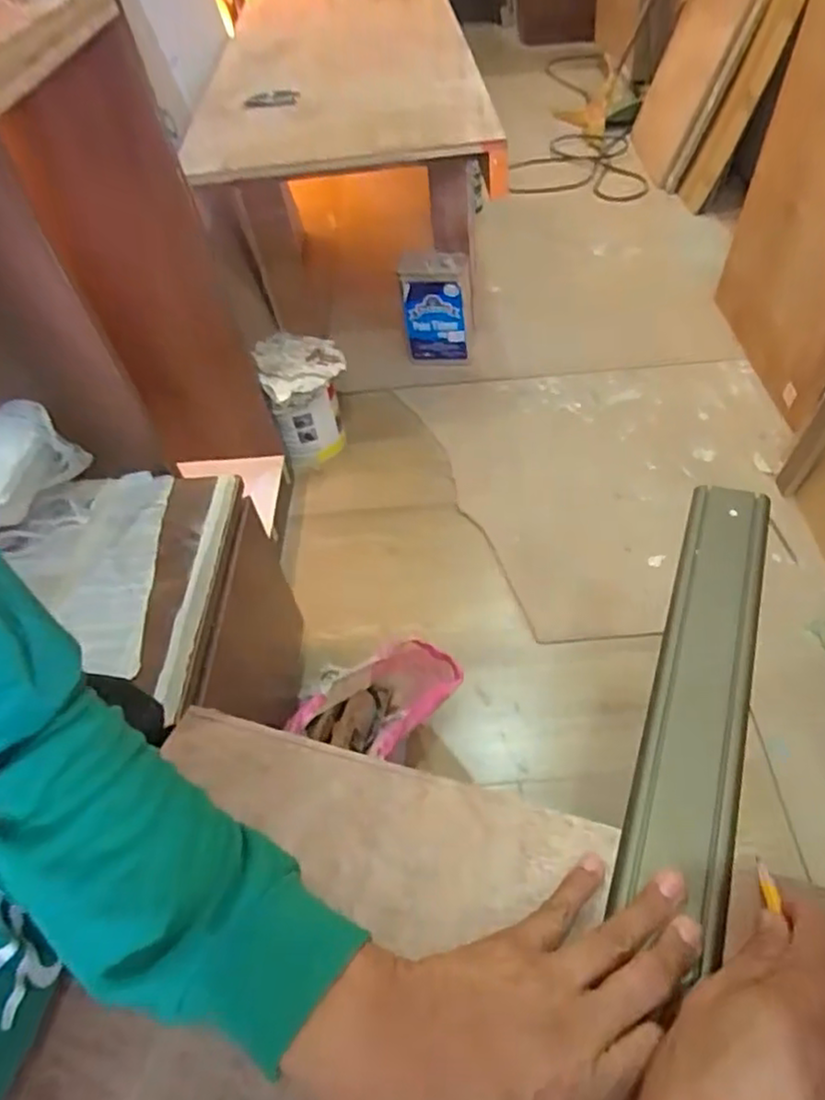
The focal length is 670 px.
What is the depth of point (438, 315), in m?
1.584
